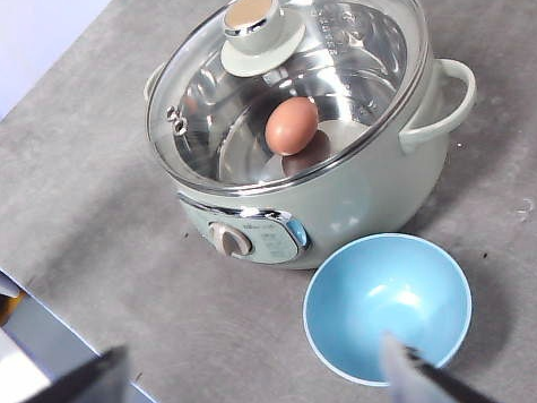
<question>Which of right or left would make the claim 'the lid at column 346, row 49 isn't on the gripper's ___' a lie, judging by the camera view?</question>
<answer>right</answer>
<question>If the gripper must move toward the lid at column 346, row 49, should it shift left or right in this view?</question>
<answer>right</answer>
